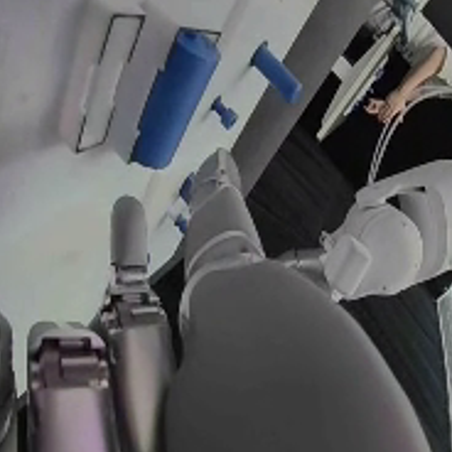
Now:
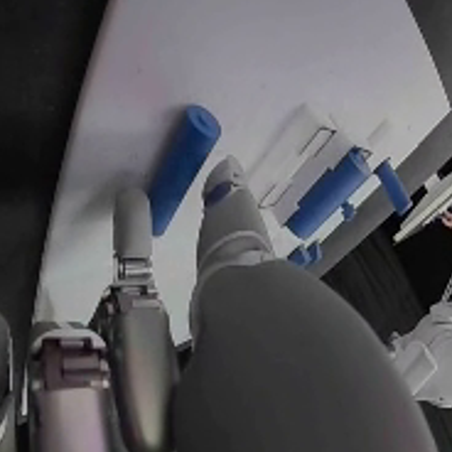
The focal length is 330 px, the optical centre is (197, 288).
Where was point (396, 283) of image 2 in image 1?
[328, 178]
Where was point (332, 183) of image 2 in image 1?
[170, 86]
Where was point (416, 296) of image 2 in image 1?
[351, 184]
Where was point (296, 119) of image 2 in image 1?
[86, 23]
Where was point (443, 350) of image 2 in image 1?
[376, 236]
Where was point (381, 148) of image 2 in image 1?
[248, 29]
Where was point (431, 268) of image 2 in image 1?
[359, 155]
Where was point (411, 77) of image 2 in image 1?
out of view
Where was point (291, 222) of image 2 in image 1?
[137, 153]
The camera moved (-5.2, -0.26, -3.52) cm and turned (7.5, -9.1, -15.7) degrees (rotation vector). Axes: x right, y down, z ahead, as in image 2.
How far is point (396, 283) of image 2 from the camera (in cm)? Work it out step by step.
Same point in image 1: (328, 178)
Lens distortion: too large to triangulate
Depth ≈ 210.2 cm
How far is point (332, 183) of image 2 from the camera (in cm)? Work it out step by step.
Same point in image 1: (170, 86)
Lens distortion: too large to triangulate
Depth ≈ 18.2 cm
